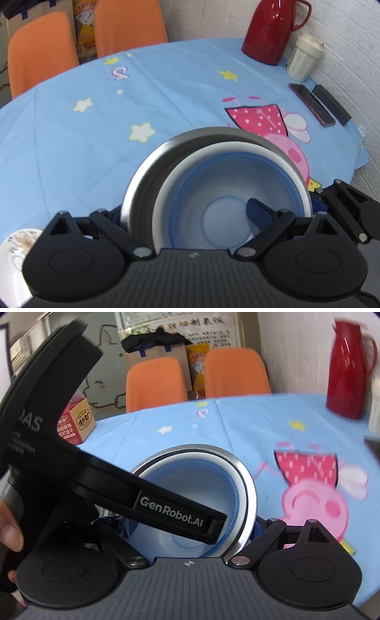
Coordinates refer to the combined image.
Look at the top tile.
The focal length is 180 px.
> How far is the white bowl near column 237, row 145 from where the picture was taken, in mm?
130mm
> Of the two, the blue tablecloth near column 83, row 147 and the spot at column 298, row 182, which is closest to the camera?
the spot at column 298, row 182
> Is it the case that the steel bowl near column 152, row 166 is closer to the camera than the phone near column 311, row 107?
yes
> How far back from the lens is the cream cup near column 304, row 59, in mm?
388mm
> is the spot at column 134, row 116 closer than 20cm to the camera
no
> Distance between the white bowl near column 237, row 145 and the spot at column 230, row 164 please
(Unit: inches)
0.6in
